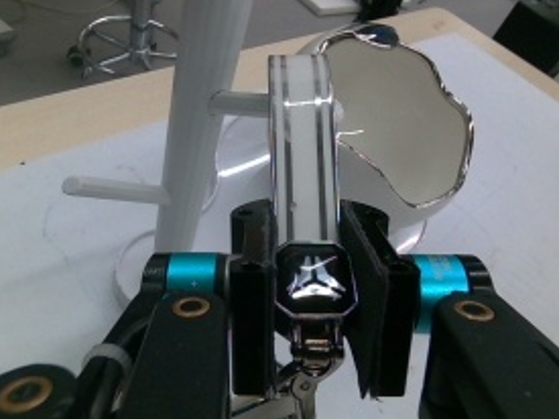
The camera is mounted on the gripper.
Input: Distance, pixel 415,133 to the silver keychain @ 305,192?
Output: 23.2 cm
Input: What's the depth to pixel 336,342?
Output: 8.9 cm
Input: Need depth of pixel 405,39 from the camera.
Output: 61.4 cm
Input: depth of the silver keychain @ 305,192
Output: 10.6 cm
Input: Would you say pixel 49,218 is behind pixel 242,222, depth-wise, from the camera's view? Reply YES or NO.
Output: YES
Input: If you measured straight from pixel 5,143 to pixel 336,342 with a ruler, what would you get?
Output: 29.0 cm
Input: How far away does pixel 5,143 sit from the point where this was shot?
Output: 28.9 cm
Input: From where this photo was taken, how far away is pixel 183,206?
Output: 19.0 cm
